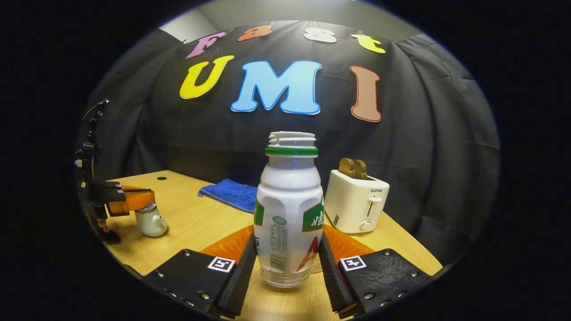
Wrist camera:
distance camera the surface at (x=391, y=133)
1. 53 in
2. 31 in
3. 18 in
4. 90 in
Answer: 3
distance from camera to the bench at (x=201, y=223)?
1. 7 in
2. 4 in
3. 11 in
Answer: 3
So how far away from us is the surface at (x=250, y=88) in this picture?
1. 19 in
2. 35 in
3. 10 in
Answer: 1
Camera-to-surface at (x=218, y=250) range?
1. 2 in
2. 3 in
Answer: 2
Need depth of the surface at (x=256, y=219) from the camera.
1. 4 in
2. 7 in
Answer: 1
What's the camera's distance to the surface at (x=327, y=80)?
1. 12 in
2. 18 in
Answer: 2
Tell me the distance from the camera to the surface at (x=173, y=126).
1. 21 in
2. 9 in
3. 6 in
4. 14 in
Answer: 1
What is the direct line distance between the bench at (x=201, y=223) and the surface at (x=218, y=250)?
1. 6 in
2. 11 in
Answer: 2
